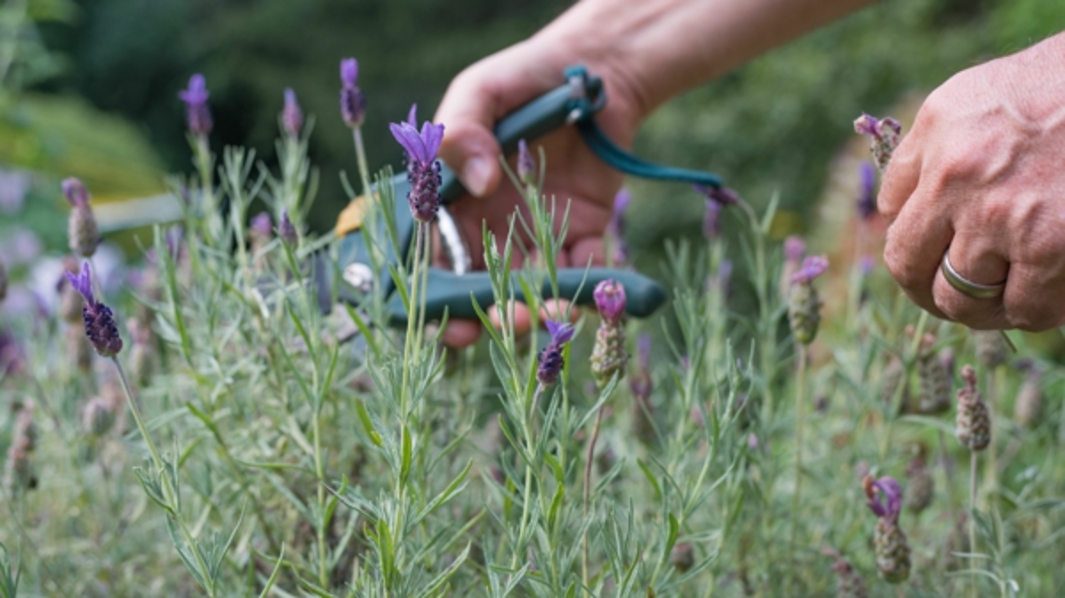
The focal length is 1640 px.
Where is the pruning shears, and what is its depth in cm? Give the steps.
Pixel: (476, 283)
Edge pixels: (320, 283), (707, 173)
Apparent span = sqrt((707 - 320)^2 + (283 - 173)^2) = 402 px
Actual span ≈ 19.6 cm
Depth = focal length * actual span / apparent span = 1640 * 19.6 / 402 = 80.0 cm
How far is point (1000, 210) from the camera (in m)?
0.576
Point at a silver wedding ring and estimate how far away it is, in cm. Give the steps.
Pixel: (968, 283)
Edge pixels: (941, 268), (1000, 295)
Apparent span = sqrt((1000 - 941)^2 + (295 - 268)^2) = 65 px
Actual span ≈ 2.4 cm
Depth = focal length * actual span / apparent span = 1640 * 2.4 / 65 = 60.6 cm
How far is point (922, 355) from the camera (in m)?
0.723
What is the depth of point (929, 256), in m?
0.609
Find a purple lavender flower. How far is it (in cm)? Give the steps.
Pixel: (421, 164)
Edge pixels: (414, 107), (428, 220)
Apparent span = sqrt((428 - 414)^2 + (220 - 107)^2) = 114 px
Actual span ≈ 3.9 cm
Depth = focal length * actual span / apparent span = 1640 * 3.9 / 114 = 56.1 cm
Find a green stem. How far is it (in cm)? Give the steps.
Pixel: (797, 444)
Edge pixels: (794, 554), (803, 345)
Apparent span = sqrt((803 - 794)^2 + (554 - 345)^2) = 209 px
Actual span ≈ 9.1 cm
Depth = focal length * actual span / apparent span = 1640 * 9.1 / 209 = 71.4 cm
